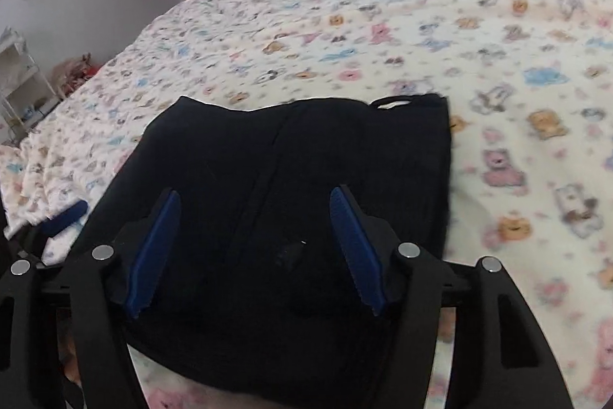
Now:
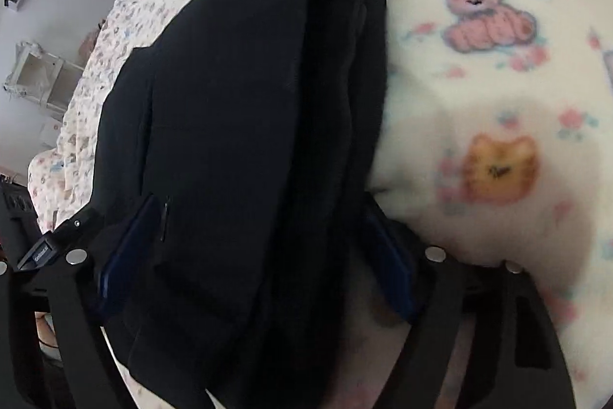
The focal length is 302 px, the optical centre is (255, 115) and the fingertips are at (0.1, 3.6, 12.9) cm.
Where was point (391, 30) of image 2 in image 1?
[452, 167]
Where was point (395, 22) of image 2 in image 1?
[454, 163]
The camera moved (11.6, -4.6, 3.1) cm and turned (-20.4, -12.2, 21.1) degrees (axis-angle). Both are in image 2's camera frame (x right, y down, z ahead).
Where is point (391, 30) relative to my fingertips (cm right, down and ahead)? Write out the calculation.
In image 1: (452, 167)
Lens distortion: too large to triangulate
Estimated depth ≈ 11.0 cm
Right of the camera ≈ 5.5 cm
Down from the camera ≈ -3.5 cm
Offset = (right, down, depth) - fingertips = (5.5, -3.5, 11.0) - (0.1, 3.6, 12.9) = (5.4, -7.1, -1.9) cm
Would the fingertips close on that exact spot? no
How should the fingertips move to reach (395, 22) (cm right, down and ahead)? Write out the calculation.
In image 1: (454, 163)
Lens distortion: too large to triangulate
Estimated depth ≈ 11.0 cm
Right of the camera ≈ 5.7 cm
Down from the camera ≈ -3.8 cm
Offset = (right, down, depth) - fingertips = (5.7, -3.8, 11.0) - (0.1, 3.6, 12.9) = (5.6, -7.4, -1.9) cm
Would the fingertips close on that exact spot? no
